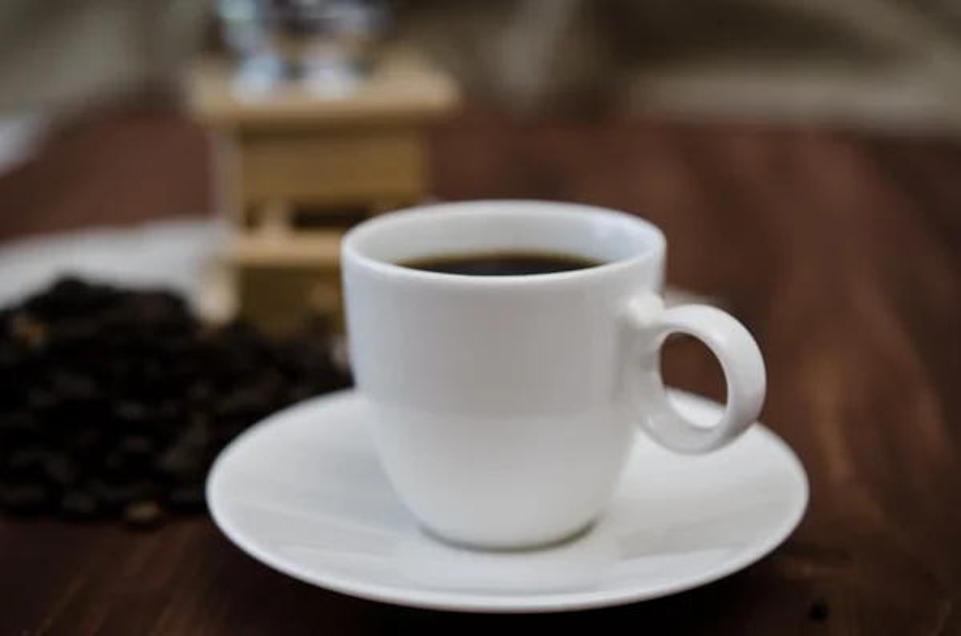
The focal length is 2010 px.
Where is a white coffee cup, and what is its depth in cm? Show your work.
Position in the image: (524, 364)
Edges: (348, 338), (761, 399)
Apparent span = sqrt((761 - 348)**2 + (399 - 338)**2) = 417 px
Real span ~ 9.5 cm
Distance from the camera = focal length * real span / apparent span = 2010 * 9.5 / 417 = 45.8 cm
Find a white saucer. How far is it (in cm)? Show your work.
Position in the image: (390, 559)
Edges: (212, 511), (793, 526)
Apparent span = sqrt((793 - 212)**2 + (526 - 511)**2) = 581 px
Real span ~ 13.6 cm
Distance from the camera = focal length * real span / apparent span = 2010 * 13.6 / 581 = 47.0 cm
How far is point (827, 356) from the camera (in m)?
0.612
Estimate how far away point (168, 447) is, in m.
0.520
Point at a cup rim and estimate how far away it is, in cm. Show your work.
Position in the image: (495, 209)
Edges: (341, 244), (665, 241)
Apparent span = sqrt((665 - 341)**2 + (244 - 241)**2) = 324 px
Real span ~ 7.8 cm
Distance from the camera = focal length * real span / apparent span = 2010 * 7.8 / 324 = 48.4 cm
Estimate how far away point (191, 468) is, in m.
0.512
